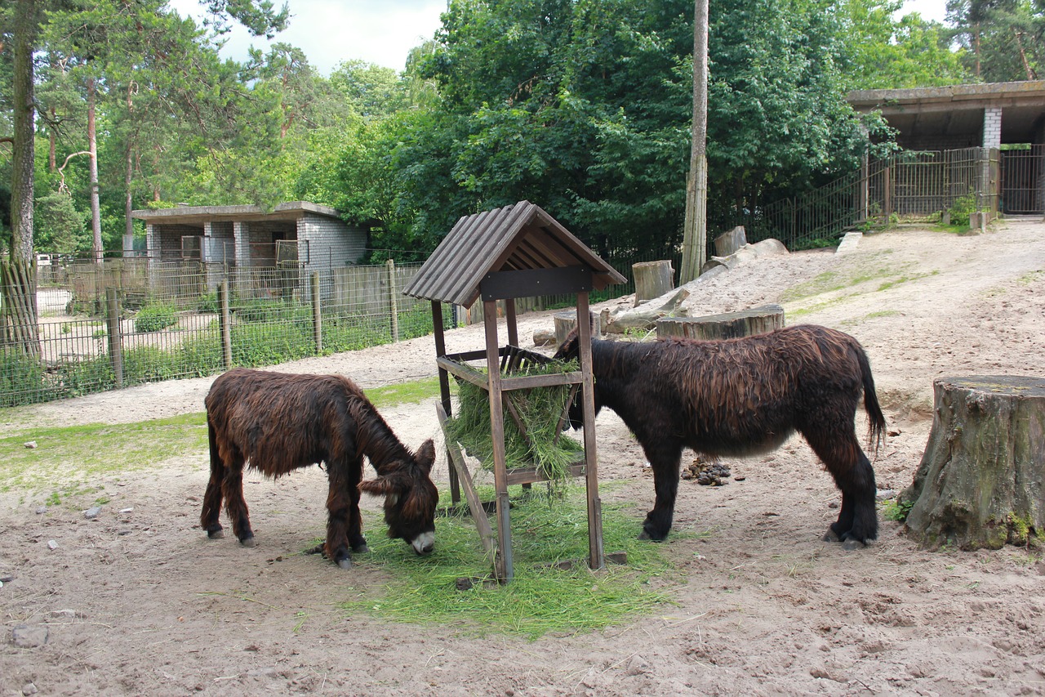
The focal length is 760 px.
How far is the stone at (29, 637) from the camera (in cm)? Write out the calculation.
Edges: (11, 635), (47, 637)
Actual size ≈ 18.7 cm
Size in the image = √((47 - 11)² + (637 - 635)²) = 36 px
Depth = focal length · actual size / size in the image = 760 · 18.7 / 36 = 394.8 cm
